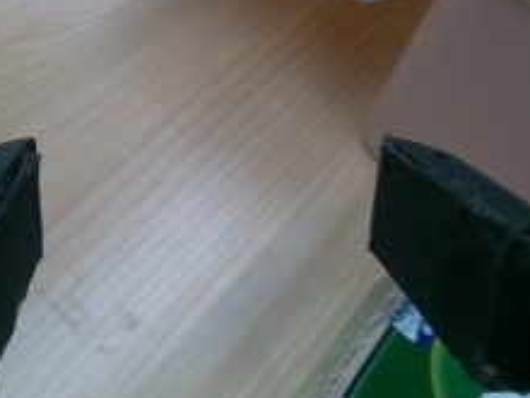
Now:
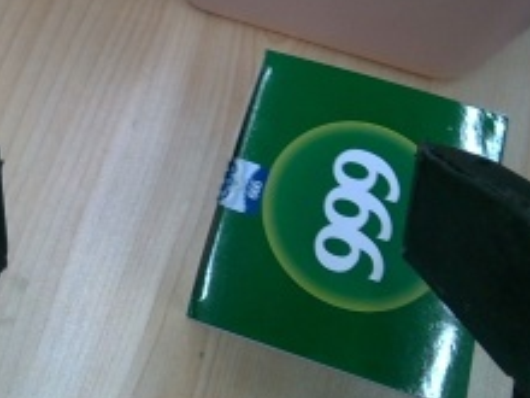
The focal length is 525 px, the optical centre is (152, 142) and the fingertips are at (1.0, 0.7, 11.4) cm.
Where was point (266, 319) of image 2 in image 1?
out of view
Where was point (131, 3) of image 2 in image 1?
[315, 127]
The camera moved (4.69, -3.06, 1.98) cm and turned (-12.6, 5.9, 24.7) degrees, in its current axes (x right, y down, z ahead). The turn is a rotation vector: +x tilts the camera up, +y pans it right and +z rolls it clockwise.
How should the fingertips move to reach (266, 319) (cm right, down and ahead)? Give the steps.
Same point in image 1: out of view, so can't triangulate
Depth ≈ 14.3 cm
Right of the camera = (x − centre x) × depth ÷ focal length = (266 − 152) × 14.3 ÷ 525 = 3.1 cm
Down from the camera = (y − centre y) × depth ÷ focal length = (319 − 142) × 14.3 ÷ 525 = 4.8 cm
From the fingertips = (right, down, depth) − fingertips = (3.1, 4.8, 14.3) − (1.0, 0.7, 11.4) = (2.1, 4.1, 2.9) cm
Is that point where the fingertips would close? no
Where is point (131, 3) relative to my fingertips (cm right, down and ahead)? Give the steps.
Same point in image 1: (315, 127)
Lens distortion: small
With the camera's turn undone = (315, 127) rotated by (12.6, -5.9, -24.7) degrees = (218, -43)
Disparity in x = 218 − 131 = 87 px
Pixels from centre = 218 − 152 = 66 px
Depth = (focal length × move right − pixels from centre × move ahead) ÷ disparity = (525 × 4.69 − 66 × 1.98) ÷ 87 = (2462.25 − 130.68) ÷ 87 = 2331.57 ÷ 87 = 26.8 cm
Right of the camera = (x − centre x) × depth ÷ focal length = (131 − 152) × 26.8 ÷ 525 = -1.1 cm
Down from the camera = (y − centre y) × depth ÷ focal length = (3 − 142) × 26.8 ÷ 525 = -7.1 cm
From the fingertips = (right, down, depth) − fingertips = (-1.1, -7.1, 26.8) − (1.0, 0.7, 11.4) = (-2.1, -7.8, 15.4) cm
Is that point where the fingertips would close? no
